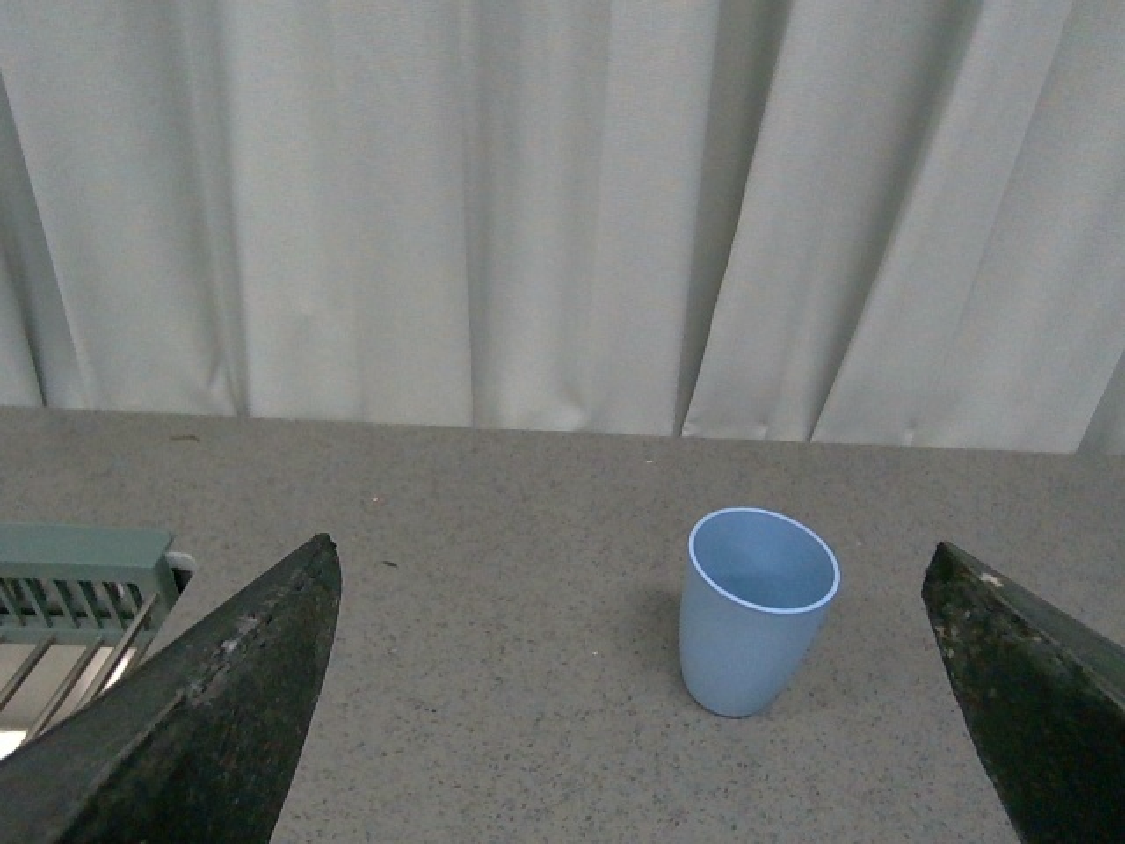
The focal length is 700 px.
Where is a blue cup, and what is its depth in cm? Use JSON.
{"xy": [758, 609], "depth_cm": 33.8}
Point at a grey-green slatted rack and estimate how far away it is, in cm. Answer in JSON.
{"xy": [79, 584], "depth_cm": 48.3}
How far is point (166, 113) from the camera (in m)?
0.533
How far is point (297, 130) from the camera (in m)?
0.526
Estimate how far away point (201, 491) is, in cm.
55.5
